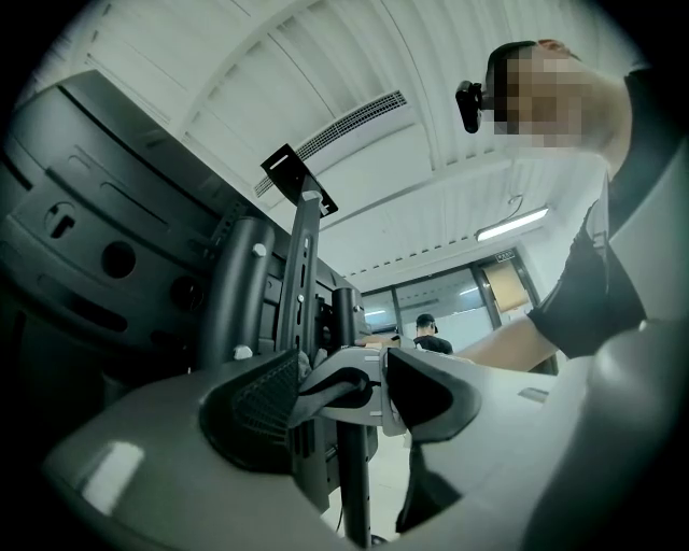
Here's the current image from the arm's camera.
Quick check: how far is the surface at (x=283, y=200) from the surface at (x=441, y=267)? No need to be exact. 292 cm
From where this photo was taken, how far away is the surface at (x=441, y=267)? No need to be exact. 286 cm
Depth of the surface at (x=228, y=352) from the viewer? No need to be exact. 10 cm
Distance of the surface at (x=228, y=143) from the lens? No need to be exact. 104 cm
